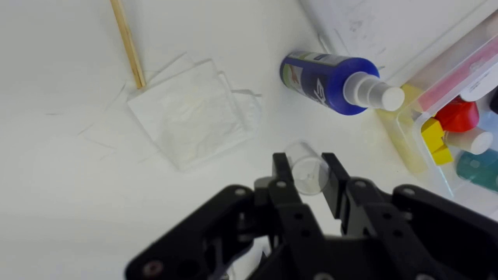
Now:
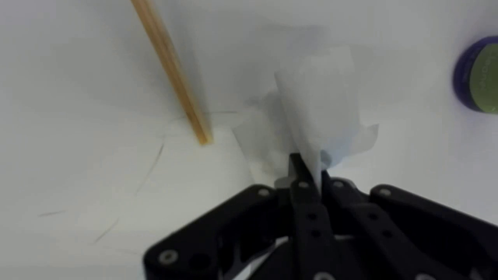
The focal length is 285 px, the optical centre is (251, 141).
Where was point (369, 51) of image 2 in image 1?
[242, 52]
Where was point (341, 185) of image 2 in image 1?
on the gripper
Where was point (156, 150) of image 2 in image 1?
[120, 87]
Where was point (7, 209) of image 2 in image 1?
[26, 108]
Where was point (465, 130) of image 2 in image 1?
[290, 102]
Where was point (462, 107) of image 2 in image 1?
[289, 90]
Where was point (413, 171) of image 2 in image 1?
[262, 120]
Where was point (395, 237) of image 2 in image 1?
on the gripper
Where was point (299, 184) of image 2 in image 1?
on the gripper
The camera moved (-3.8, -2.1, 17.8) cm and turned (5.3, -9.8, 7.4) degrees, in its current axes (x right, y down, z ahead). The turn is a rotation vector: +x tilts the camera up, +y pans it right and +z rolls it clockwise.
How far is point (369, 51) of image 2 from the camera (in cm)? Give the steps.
In image 1: (242, 52)
Lens distortion: small
Corrected for the turn = (242, 52) rotated by (-5.3, 9.8, -7.4) degrees = (281, 78)
Disparity in x = 281 − 369 = -88 px
Pixels from centre = 281 − 251 = 30 px
Depth = (focal length × move right − pixels from centre × move ahead) ÷ disparity = (285 × (-3.8) − 30 × 17.8) ÷ (-88) = (-1083 − 534) ÷ (-88) = -1617 ÷ (-88) = 18.4 cm
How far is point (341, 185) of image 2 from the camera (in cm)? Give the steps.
In image 1: it moves with the camera, so can't triangulate
Depth ≈ 12.7 cm
